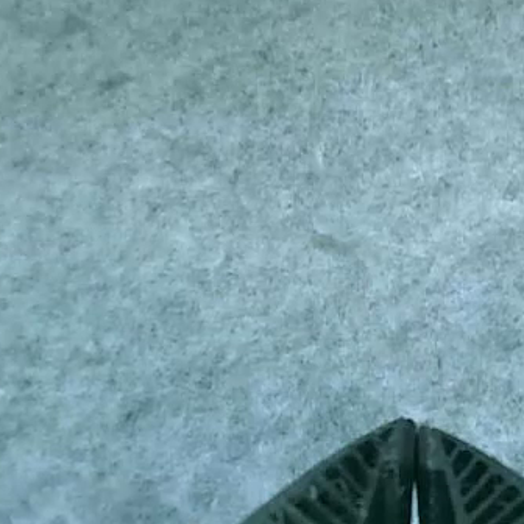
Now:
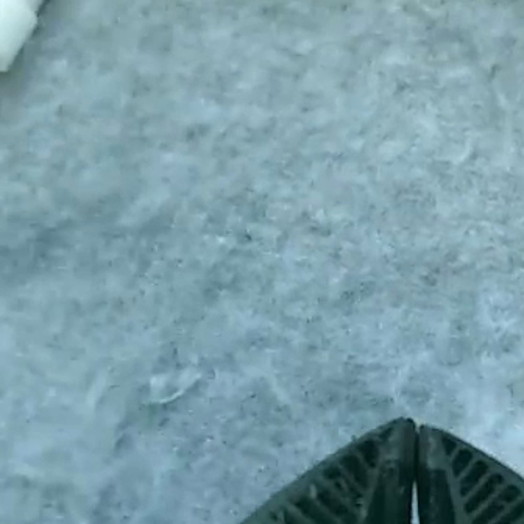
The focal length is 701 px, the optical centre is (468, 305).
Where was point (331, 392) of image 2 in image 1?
[124, 514]
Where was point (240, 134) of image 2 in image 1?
[6, 286]
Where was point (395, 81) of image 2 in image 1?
[146, 204]
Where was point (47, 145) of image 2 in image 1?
out of view
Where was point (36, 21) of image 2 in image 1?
out of view
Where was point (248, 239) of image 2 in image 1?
[26, 384]
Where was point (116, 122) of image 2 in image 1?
out of view
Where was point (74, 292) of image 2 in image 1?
out of view
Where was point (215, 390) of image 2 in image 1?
out of view
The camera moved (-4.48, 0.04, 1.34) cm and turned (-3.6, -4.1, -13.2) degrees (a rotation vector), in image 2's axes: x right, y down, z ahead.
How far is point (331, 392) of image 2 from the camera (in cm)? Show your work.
In image 1: (124, 514)
Lens distortion: small
With the camera's turn undone = (124, 514) rotated by (3.6, 4.1, 13.2) degrees = (156, 387)
Parallax in x = 156 - 331 = -175 px
Pixels from centre = 156 - 468 = -312 px
Depth = (focal length * move right - pixels from centre * move ahead) / parallax = (701 * (-4.48) - (-312) * 1.34) / (-175) = (-3140.48 - (-418.08)) / (-175) = -2722.4 / (-175) = 15.6 cm
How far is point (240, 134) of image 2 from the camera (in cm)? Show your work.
In image 1: (6, 286)
Lens distortion: small
With the camera's turn undone = (6, 286) rotated by (3.6, 4.1, 13.2) degrees = (92, 148)
Parallax in x = 92 - 240 = -148 px
Pixels from centre = 92 - 468 = -376 px
Depth = (focal length * move right - pixels from centre * move ahead) / parallax = (701 * (-4.48) - (-376) * 1.34) / (-148) = (-3140.48 - (-503.84)) / (-148) = -2636.64 / (-148) = 17.8 cm
